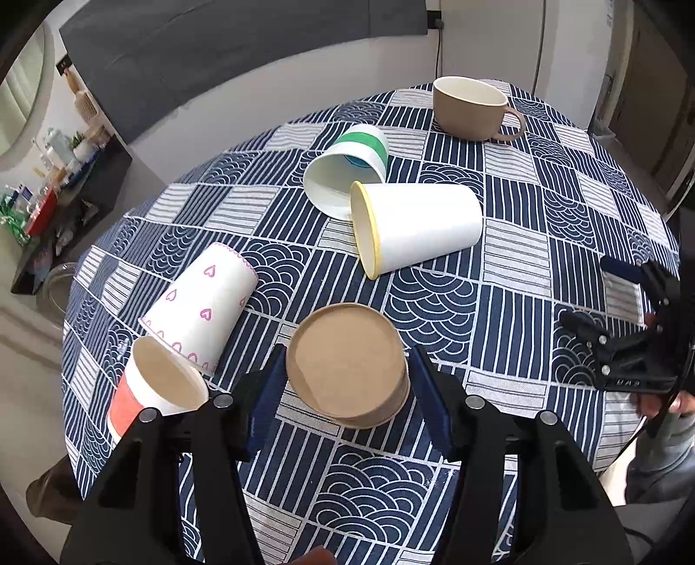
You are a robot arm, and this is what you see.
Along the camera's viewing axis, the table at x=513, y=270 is 208 mm out.
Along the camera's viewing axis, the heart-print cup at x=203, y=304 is 172 mm out.
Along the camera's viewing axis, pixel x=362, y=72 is 754 mm out.
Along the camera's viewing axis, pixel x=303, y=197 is 281 mm out.
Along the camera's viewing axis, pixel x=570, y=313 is 164 mm out.
